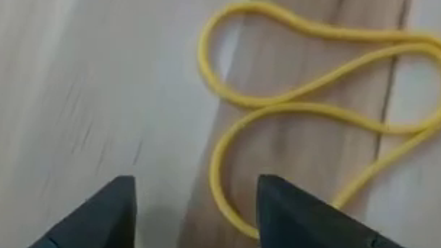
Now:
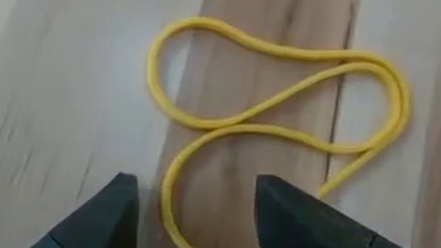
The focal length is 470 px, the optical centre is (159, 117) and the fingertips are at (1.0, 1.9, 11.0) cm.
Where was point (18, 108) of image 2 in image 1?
[79, 87]
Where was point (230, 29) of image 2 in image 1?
[281, 11]
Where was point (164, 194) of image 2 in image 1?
[213, 169]
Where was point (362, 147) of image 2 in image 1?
[416, 127]
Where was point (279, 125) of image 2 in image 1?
[329, 104]
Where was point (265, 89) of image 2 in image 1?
[314, 68]
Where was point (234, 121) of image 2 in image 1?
[283, 99]
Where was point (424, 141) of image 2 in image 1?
out of view
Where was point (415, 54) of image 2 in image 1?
out of view
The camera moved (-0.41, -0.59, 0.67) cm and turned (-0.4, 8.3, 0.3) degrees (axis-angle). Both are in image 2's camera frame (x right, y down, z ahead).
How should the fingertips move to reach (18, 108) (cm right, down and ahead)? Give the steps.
In image 1: (79, 87)
Lens distortion: small
Without the rotation = (79, 87) rotated by (0.4, -8.3, -0.3) degrees = (6, 83)
Shift in y = 83 - 108 = -25 px
Pixels from centre = 83 - 117 = -34 px
Depth = (focal length * move down - pixels from centre * move ahead) / shift = (470 * (-0.59) - (-34) * 0.67) / (-25) = (-277.3 - (-22.78)) / (-25) = -254.52 / (-25) = 10.2 cm
Right of the camera = (x - centre x) * depth / focal length = (18 - 159) * 10.2 / 470 = -3.1 cm
Down from the camera = (y - centre y) * depth / focal length = (108 - 117) * 10.2 / 470 = -0.2 cm
From the fingertips = (right, down, depth) - fingertips = (-3.1, -0.2, 10.2) - (1.0, 1.9, 11.0) = (-4.1, -2.1, -0.8) cm
Would the fingertips close on that exact spot? no
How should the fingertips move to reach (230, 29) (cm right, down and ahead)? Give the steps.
In image 1: (281, 11)
Lens distortion: small
Without the rotation = (281, 11) rotated by (0.4, -8.3, -0.3) degrees = (210, 10)
Shift in x = 210 - 230 = -20 px
Pixels from centre = 210 - 159 = 51 px
Depth = (focal length * move right - pixels from centre * move ahead) / shift = (470 * (-0.41) - 51 * 0.67) / (-20) = (-192.7 - 34.17) / (-20) = -226.87 / (-20) = 11.3 cm
Right of the camera = (x - centre x) * depth / focal length = (230 - 159) * 11.3 / 470 = 1.7 cm
Down from the camera = (y - centre y) * depth / focal length = (29 - 117) * 11.3 / 470 = -2.1 cm
From the fingertips = (right, down, depth) - fingertips = (1.7, -2.1, 11.3) - (1.0, 1.9, 11.0) = (0.7, -4.0, 0.3) cm
Would the fingertips close on that exact spot? no
